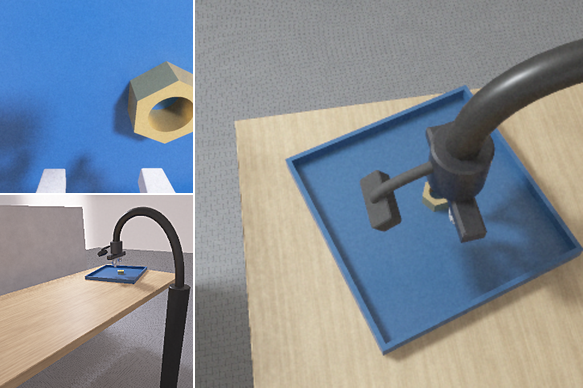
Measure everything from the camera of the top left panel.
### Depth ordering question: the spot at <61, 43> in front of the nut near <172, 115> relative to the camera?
yes

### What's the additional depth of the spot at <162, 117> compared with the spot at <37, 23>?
0.03 meters

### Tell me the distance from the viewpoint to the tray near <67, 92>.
0.15 meters

